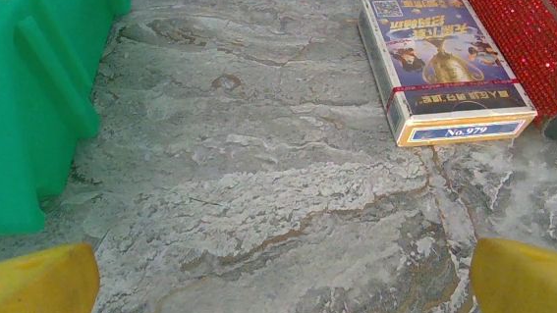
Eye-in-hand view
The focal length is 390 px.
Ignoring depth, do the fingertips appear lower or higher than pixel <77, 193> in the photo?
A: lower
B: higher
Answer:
A
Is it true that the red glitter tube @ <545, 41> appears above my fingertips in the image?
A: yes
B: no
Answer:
A
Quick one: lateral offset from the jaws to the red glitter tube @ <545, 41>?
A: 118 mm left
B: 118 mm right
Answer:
B
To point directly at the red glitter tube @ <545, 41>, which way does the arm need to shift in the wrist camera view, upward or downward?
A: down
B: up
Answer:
B
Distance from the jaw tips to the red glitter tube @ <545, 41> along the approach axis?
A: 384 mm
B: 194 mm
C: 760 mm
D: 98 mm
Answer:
D
